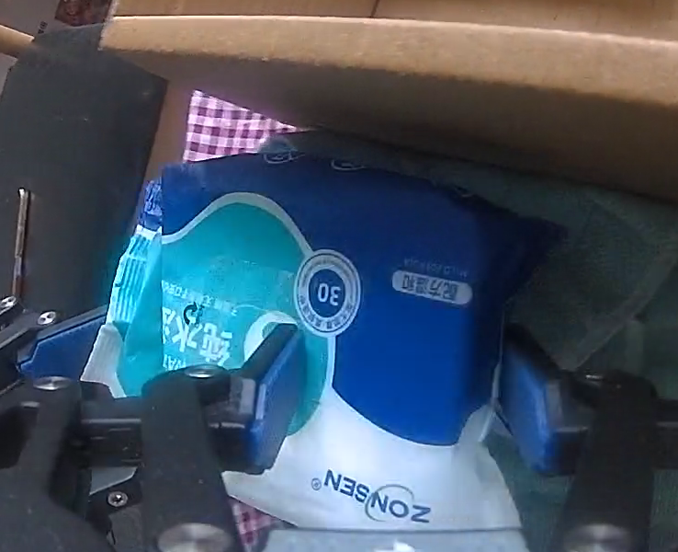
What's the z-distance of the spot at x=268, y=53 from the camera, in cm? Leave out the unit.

14.2

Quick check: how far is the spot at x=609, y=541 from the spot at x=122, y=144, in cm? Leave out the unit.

53.8

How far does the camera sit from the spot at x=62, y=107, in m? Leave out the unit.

0.642

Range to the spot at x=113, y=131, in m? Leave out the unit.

0.558

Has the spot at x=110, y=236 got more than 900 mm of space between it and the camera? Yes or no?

No.

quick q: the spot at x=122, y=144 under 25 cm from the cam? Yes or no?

No.

